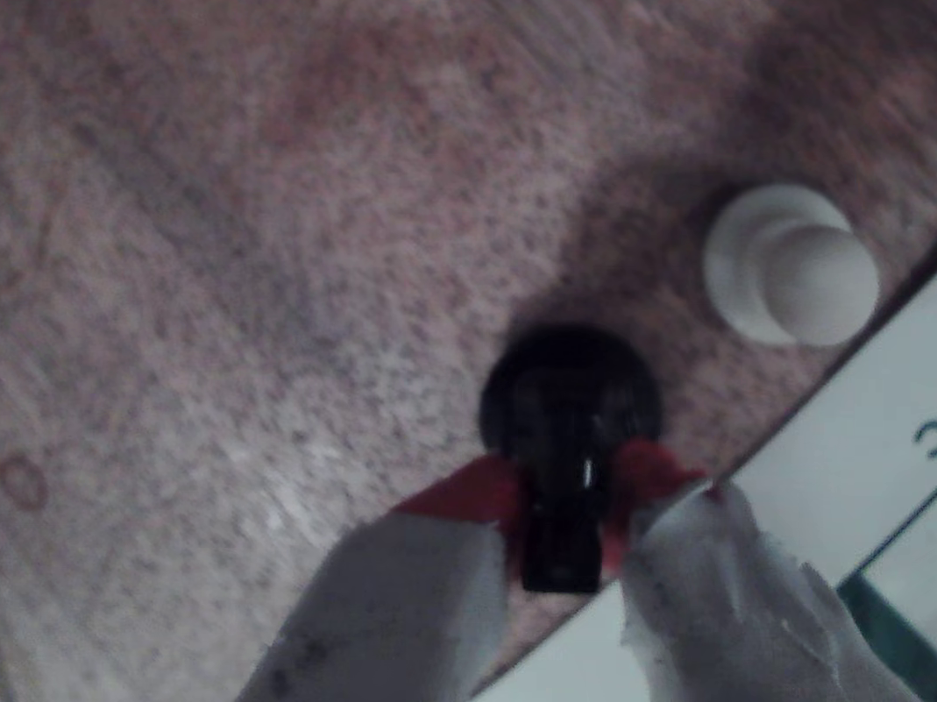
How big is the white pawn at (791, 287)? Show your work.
Physical span ≈ 1.9 cm
Opposite edges: (790, 344), (793, 185)
Span in pixels = sqrt((793 - 790)^2 + (344 - 185)^2) = 159 px
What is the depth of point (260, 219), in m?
0.13
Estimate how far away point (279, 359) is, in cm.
13.2
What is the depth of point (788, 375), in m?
0.13
